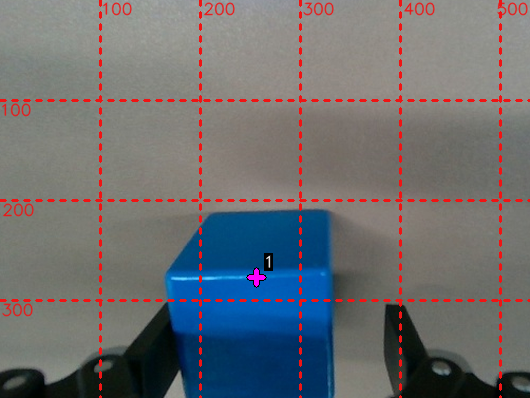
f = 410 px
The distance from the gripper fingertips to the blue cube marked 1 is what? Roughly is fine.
around 0.05m
